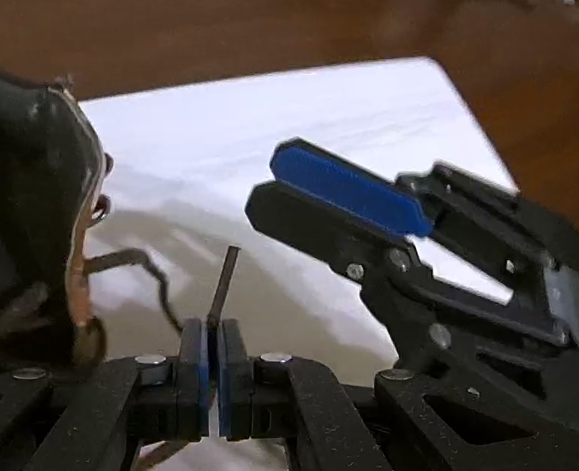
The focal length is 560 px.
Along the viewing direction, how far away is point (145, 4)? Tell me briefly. Estimated at 1.3 meters.
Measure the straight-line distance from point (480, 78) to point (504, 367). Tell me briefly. Roughly 1.6 meters in a straight line.
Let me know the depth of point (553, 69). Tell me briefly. Depth: 1.8 meters.
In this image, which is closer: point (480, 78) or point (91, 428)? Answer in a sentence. Point (91, 428) sits closer.
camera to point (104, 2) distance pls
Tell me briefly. Roughly 1.3 meters from the viewpoint.
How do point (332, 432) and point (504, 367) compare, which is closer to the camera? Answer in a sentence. Pretty sure it's point (332, 432).
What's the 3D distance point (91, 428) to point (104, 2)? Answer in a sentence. The distance is about 1.4 meters.
